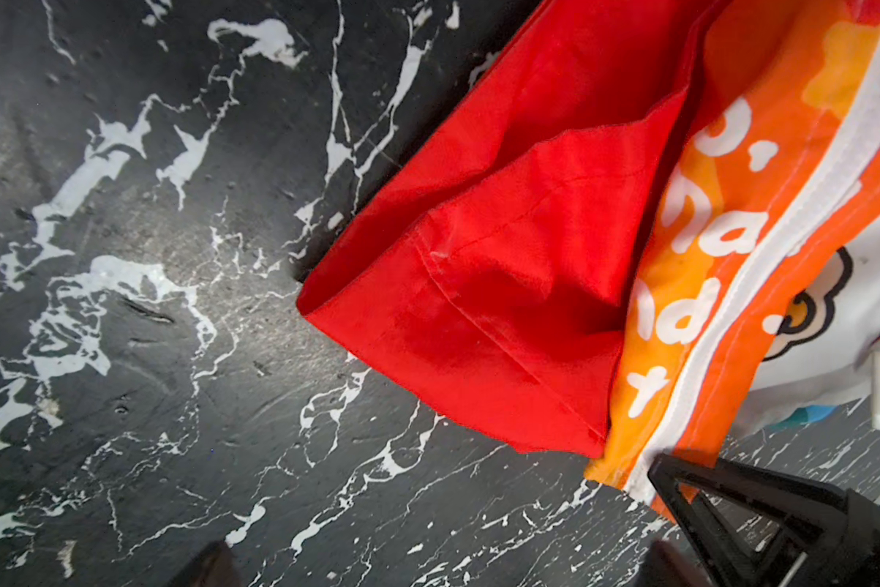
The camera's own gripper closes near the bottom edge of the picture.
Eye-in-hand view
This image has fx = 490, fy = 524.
- distance left right from fingers to the white zipper?
- 0.115 meters right.
- How far does the hand need to go straight ahead to be even with the white zipper?
- 0.075 meters.
- Looking through the gripper camera, what's the vertical distance between the gripper's aim line and the white zipper?
- 0.072 meters up.
